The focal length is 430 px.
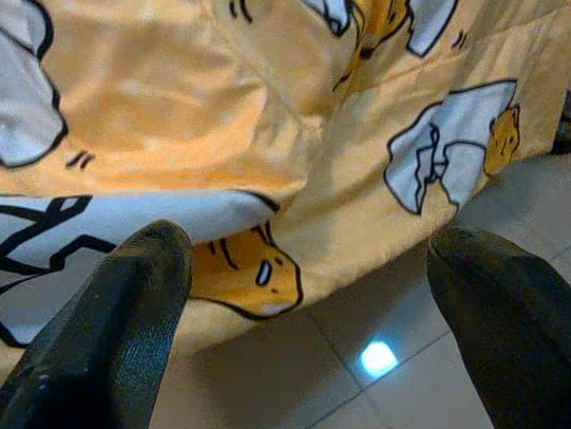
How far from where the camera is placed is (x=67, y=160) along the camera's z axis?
0.313 metres

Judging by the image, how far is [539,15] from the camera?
61.2cm

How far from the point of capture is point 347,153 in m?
0.477

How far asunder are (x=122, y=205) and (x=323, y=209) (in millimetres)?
273

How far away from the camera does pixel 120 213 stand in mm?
219

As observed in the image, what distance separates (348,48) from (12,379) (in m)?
0.407

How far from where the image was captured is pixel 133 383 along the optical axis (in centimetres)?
6.9

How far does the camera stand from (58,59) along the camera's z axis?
301mm

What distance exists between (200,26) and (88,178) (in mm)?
136

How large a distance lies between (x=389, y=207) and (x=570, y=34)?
43.0cm

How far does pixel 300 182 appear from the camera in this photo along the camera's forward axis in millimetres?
326

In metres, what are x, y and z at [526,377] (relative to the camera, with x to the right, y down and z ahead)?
(0.039, 0.027, 0.071)

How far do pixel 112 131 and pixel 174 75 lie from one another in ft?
0.208

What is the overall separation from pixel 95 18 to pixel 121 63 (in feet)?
0.111

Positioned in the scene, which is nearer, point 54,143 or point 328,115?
point 54,143

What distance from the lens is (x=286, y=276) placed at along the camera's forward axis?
1.245 ft

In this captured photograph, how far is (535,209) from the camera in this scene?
38.17 inches

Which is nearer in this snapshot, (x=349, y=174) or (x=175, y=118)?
(x=175, y=118)

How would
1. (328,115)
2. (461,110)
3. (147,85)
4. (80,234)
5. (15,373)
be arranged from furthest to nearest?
(461,110)
(328,115)
(147,85)
(80,234)
(15,373)

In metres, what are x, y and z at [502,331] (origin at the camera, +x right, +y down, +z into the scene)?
(0.038, 0.020, 0.076)

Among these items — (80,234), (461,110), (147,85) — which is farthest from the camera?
(461,110)

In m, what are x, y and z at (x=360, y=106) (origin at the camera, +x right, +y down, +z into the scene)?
(0.085, -0.124, 0.487)

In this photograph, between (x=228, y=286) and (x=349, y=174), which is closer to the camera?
(x=228, y=286)
